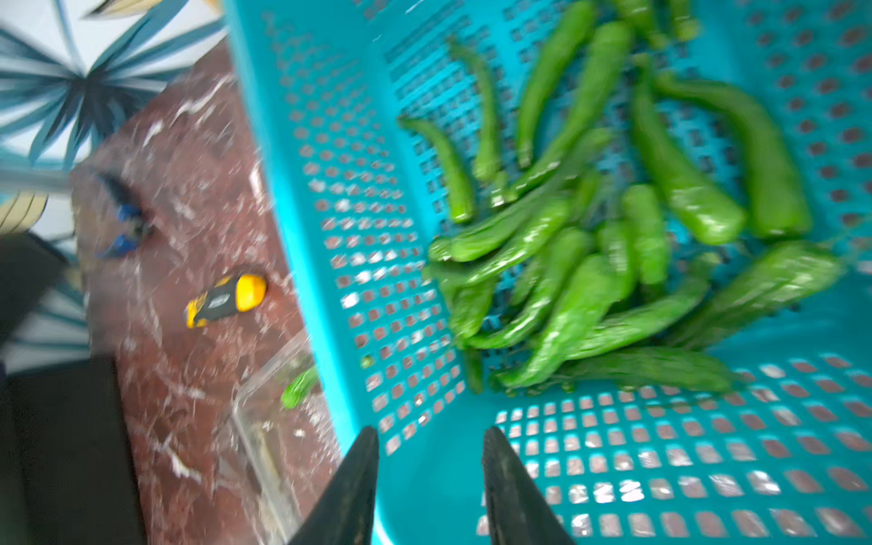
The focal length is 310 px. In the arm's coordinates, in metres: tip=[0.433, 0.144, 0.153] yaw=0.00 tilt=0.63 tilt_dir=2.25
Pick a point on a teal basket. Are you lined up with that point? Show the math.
Teal basket: at (752, 464)
Going straight down, the gripper lands at: (508, 350)
Error right in the image: about 0.102 m
Error up in the image: about -0.018 m
Image right, in the arm's axes = (cos(yaw), sin(yaw)) = (cos(0.00), sin(0.00)) = (1.000, 0.000)
Image up, in the arm's axes = (-sin(yaw), cos(yaw)) = (0.000, 1.000)
Move = error right * image right + error up * image up = 0.102 * (1.000, 0.000) + (-0.018) * (0.000, 1.000) = (0.102, -0.018) m
Target = tip + move = (0.433, 0.144) + (0.102, -0.018) = (0.535, 0.126) m
Distance to move = sqrt(0.102^2 + (-0.018)^2) = 0.104 m
Lined up (within 0.02 m)? 0.104 >= 0.02, so no
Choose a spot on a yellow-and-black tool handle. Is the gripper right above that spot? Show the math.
Yellow-and-black tool handle: at (237, 292)
Going straight down, the gripper lands at: (508, 350)
Error right in the image: about -0.272 m
Error up in the image: about 0.030 m
Image right, in the arm's axes = (cos(yaw), sin(yaw)) = (cos(0.00), sin(0.00)) = (1.000, 0.000)
Image up, in the arm's axes = (-sin(yaw), cos(yaw)) = (0.000, 1.000)
Move = error right * image right + error up * image up = -0.272 * (1.000, 0.000) + 0.030 * (0.000, 1.000) = (-0.272, 0.030) m
Target = tip + move = (0.433, 0.144) + (-0.272, 0.030) = (0.161, 0.174) m
Distance to move = sqrt((-0.272)^2 + 0.030^2) = 0.274 m
Lined up (within 0.02 m)? 0.274 >= 0.02, so no
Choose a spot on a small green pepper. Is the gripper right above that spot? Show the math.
Small green pepper: at (458, 184)
Going straight down, the gripper lands at: (508, 350)
Error right in the image: about -0.031 m
Error up in the image: about 0.107 m
Image right, in the arm's axes = (cos(yaw), sin(yaw)) = (cos(0.00), sin(0.00)) = (1.000, 0.000)
Image up, in the arm's axes = (-sin(yaw), cos(yaw)) = (0.000, 1.000)
Move = error right * image right + error up * image up = -0.031 * (1.000, 0.000) + 0.107 * (0.000, 1.000) = (-0.031, 0.107) m
Target = tip + move = (0.433, 0.144) + (-0.031, 0.107) = (0.402, 0.251) m
Distance to move = sqrt((-0.031)^2 + 0.107^2) = 0.111 m
Lined up (within 0.02 m)? 0.111 >= 0.02, so no
